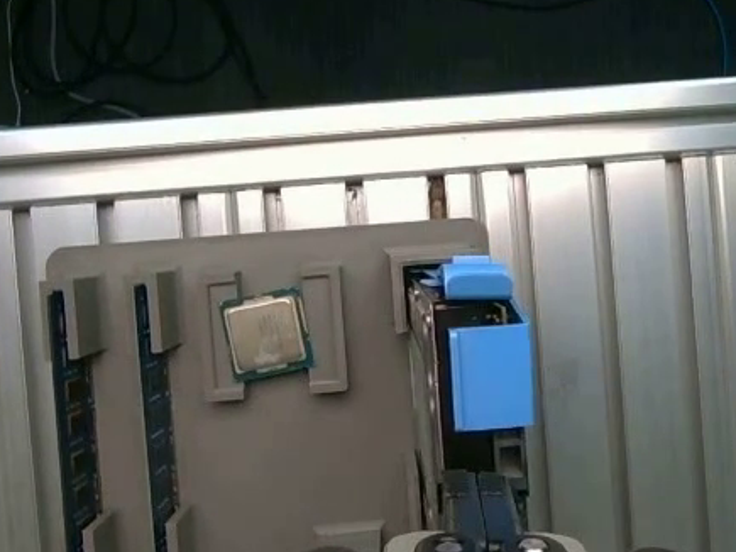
Estimate the camera's range to the processor chip at <264, 332>.
(a) 31.2 cm
(b) 51.5 cm
Answer: a
40 cm: is the disk at <491, 375> farther than that from the camera?
(a) Yes
(b) No
Answer: b
Which would the camera see as farther away: the surface at <119, 43> or the surface at <623, 395>?
(a) the surface at <623, 395>
(b) the surface at <119, 43>
Answer: b
Pick the nearer of the grey parts tray at <349, 495> and the surface at <598, 43>.
(a) the surface at <598, 43>
(b) the grey parts tray at <349, 495>
Answer: b
distance from the grey parts tray at <349, 495> to the disk at <491, 375>?
(a) 9.7 cm
(b) 18.2 cm
Answer: b
Say the depth of the surface at <347, 463>.
(a) 53.6 cm
(b) 32.5 cm
Answer: b
Estimate the camera's range to the surface at <144, 542>.
(a) 20.3 cm
(b) 33.2 cm
Answer: b
